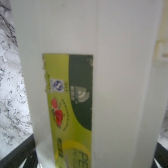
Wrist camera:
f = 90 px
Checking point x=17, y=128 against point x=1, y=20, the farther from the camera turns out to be point x=17, y=128.
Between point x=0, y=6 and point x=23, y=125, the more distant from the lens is point x=23, y=125.
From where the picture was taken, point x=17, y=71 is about 0.128 m away.
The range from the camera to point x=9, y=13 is 0.114 m.
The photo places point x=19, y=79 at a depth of 0.130 m.
